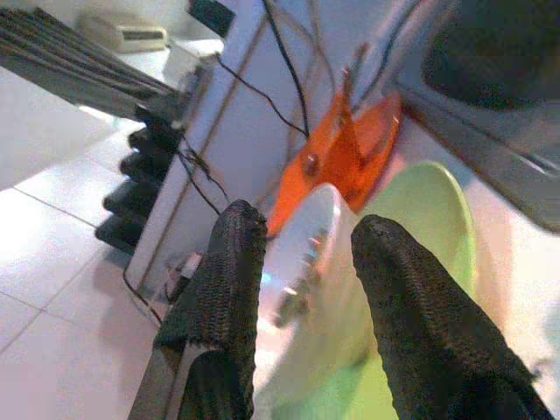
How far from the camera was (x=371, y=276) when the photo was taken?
0.290 ft

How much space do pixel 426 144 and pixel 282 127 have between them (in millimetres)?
308

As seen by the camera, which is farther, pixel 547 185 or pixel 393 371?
pixel 547 185

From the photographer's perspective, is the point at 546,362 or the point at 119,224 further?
the point at 119,224

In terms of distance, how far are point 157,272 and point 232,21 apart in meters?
0.51

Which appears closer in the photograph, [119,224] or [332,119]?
[332,119]

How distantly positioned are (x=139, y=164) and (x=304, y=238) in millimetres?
524

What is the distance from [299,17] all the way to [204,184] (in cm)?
30.9

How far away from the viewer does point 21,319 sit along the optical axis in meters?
0.64

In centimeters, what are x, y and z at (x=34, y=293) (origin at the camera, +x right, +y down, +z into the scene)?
(-48.6, 16.0, 68.2)

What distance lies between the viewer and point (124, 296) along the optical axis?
75.1cm

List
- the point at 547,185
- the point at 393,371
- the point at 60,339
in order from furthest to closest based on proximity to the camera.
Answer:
the point at 60,339, the point at 547,185, the point at 393,371

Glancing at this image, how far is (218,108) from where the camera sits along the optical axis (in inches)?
21.88

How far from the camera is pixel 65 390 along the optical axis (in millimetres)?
582

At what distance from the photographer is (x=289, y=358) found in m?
0.16

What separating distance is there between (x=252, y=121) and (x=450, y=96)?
32.6cm

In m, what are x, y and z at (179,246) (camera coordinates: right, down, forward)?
(-0.210, 0.071, 0.716)

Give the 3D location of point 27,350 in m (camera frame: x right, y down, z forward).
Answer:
(-0.442, 0.240, 0.604)

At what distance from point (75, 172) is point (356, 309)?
1.02 metres

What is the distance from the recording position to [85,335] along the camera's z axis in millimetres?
663

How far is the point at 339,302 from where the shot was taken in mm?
172

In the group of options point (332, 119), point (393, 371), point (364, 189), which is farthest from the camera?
point (332, 119)

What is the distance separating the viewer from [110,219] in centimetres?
77.3
